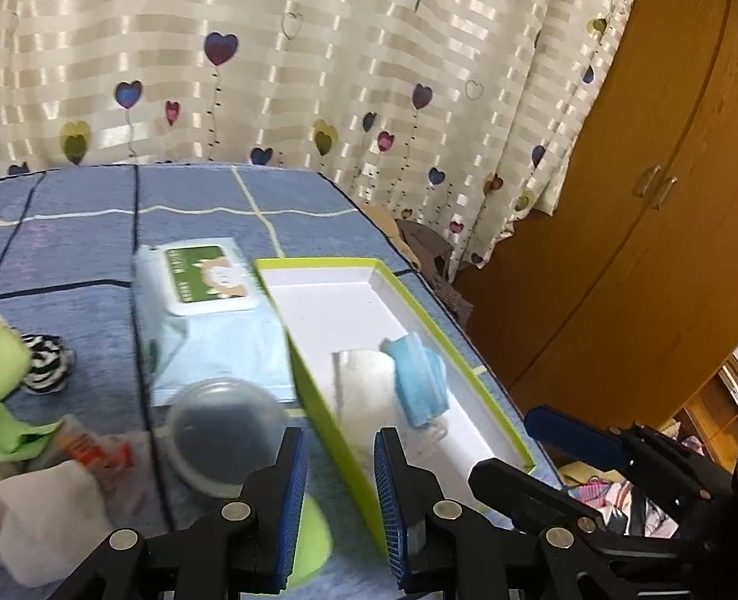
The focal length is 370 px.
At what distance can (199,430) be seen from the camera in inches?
6.82

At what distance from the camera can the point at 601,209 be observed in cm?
83.9

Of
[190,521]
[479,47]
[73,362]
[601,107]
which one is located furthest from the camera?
[601,107]

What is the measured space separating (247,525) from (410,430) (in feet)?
0.795

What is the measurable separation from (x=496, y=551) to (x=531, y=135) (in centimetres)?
99.5

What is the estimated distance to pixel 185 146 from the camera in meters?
0.588

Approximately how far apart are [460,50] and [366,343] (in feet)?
2.410

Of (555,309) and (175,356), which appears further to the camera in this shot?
(555,309)

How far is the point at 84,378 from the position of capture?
0.211 m

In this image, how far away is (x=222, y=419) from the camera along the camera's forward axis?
185 mm

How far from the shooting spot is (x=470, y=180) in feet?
3.077

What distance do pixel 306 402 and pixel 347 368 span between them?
0.049 metres

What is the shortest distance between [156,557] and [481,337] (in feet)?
3.962

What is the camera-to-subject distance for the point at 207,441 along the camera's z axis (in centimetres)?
17.1

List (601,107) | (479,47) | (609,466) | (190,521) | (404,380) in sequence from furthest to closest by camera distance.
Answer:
(601,107)
(479,47)
(404,380)
(190,521)
(609,466)

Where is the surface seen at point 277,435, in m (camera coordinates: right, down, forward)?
(-0.049, 0.073, 0.188)

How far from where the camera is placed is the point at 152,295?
0.766 feet

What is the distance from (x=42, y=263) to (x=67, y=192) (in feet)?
0.553

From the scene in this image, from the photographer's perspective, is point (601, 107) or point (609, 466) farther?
point (601, 107)

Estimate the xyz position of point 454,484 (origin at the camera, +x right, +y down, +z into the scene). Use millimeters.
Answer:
(71, 145, 268)

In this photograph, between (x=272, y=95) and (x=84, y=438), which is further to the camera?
(x=272, y=95)

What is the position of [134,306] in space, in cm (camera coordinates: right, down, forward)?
(-20.3, 0.1, 27.9)

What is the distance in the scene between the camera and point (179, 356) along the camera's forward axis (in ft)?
0.668
